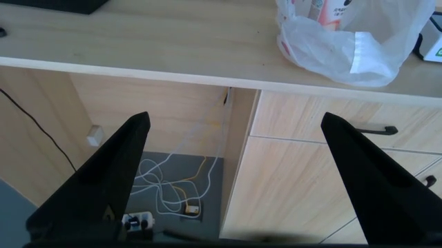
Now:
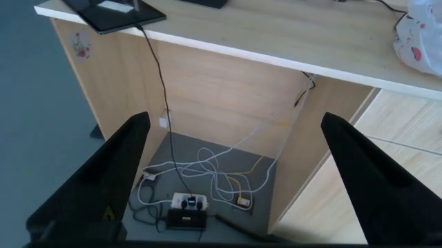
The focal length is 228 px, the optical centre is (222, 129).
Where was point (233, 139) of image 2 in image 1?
[173, 145]
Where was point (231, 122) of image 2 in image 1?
[167, 129]
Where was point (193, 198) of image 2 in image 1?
[135, 218]
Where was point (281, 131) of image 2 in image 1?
[219, 131]
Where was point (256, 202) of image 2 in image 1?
[205, 207]
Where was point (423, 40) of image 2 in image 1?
[285, 34]
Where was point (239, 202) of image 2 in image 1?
[187, 210]
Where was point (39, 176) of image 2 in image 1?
out of view
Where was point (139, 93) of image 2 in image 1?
[46, 116]
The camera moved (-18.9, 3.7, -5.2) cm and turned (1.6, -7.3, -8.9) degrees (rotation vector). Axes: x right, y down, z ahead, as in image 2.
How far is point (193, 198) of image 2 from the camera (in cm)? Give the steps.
Match in image 1: (135, 218)
Lens distortion: small
Without the rotation = (135, 218) rotated by (-1.6, 7.3, 8.9) degrees = (154, 209)
Parallax in x = 154 - 193 = -39 px
Pixels from centre = 154 - 222 = -68 px
Depth = (focal length · move right - pixels from centre · move ahead) / parallax = (228 · (-18.9) - (-68) · (-5.2)) / (-39) = (-4309.2 - 353.6) / (-39) = -4662.8 / (-39) = 119.6 cm
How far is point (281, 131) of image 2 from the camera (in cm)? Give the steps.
Match in image 1: (219, 131)
Lens distortion: small
Without the rotation = (219, 131) rotated by (-1.6, 7.3, 8.9) degrees = (247, 139)
Parallax in x = 247 - 281 = -34 px
Pixels from centre = 247 - 222 = 25 px
Depth = (focal length · move right - pixels from centre · move ahead) / parallax = (228 · (-18.9) - 25 · (-5.2)) / (-34) = (-4309.2 - (-130)) / (-34) = -4179.2 / (-34) = 122.9 cm
